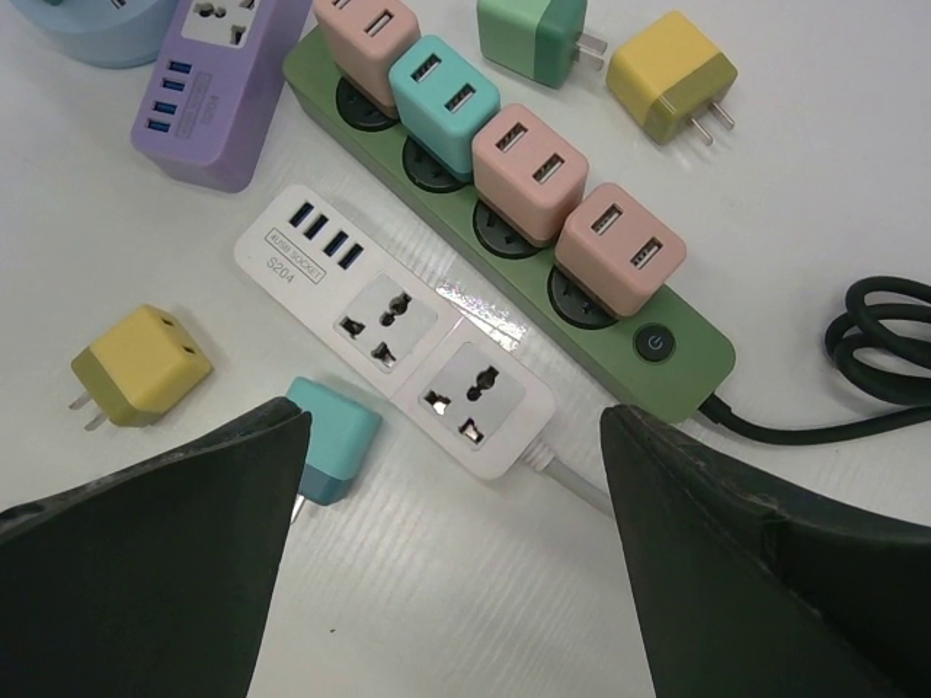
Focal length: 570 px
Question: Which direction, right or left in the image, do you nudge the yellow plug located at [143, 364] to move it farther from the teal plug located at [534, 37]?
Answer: left

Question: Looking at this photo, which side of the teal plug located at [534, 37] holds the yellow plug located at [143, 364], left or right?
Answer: left

